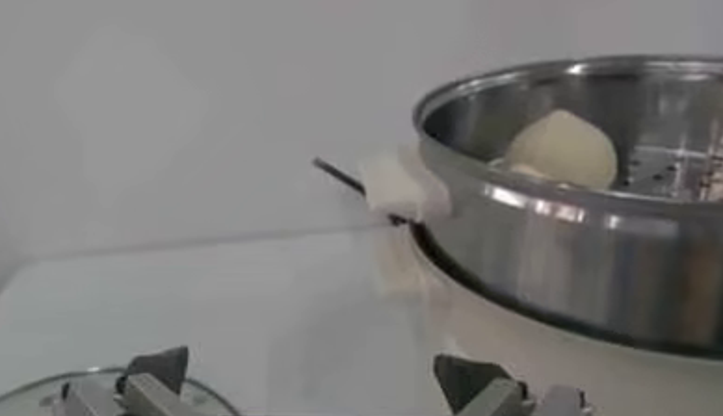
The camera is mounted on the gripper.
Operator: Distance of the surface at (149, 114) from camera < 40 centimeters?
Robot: No.
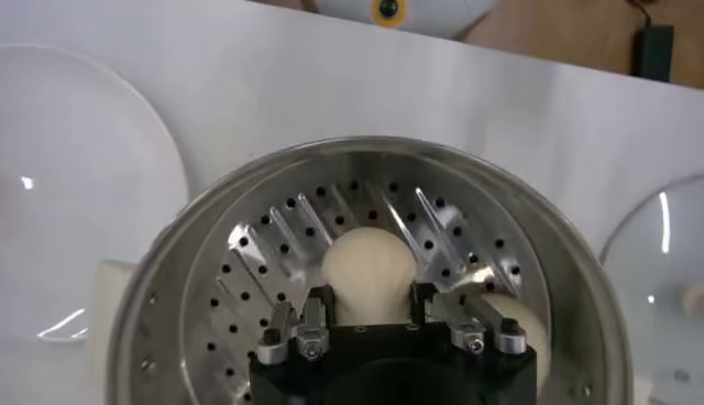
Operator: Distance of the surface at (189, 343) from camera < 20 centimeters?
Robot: No.
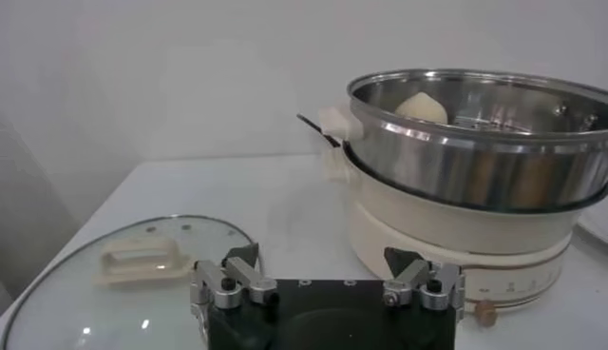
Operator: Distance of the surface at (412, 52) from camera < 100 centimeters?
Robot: Yes.
